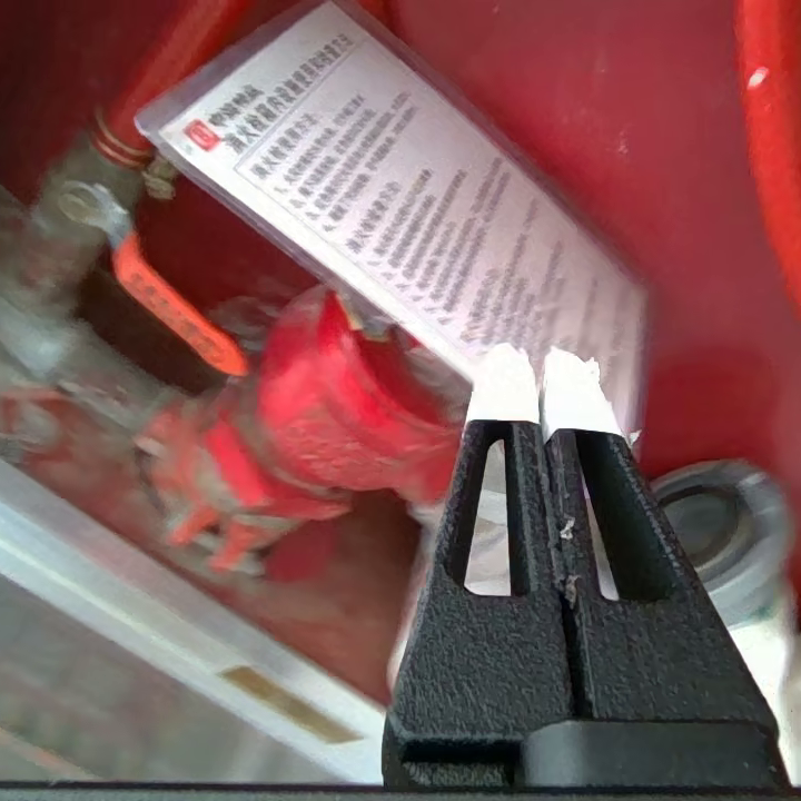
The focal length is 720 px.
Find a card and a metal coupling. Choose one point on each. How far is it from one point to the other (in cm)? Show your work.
Card: pixel (403, 189), depth ≈ 24.7 cm
Metal coupling: pixel (721, 535), depth ≈ 38.3 cm
Difference in the image plane ≈ 21.2 cm
Depth difference = 38.3 − 24.7 = 13.6 cm
Distance = √(difference in the image plane² + depth difference²) = √(21.2² + 13.6²) = 25.2 cm
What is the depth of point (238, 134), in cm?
20.8
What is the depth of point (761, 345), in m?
0.38
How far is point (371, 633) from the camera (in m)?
0.48
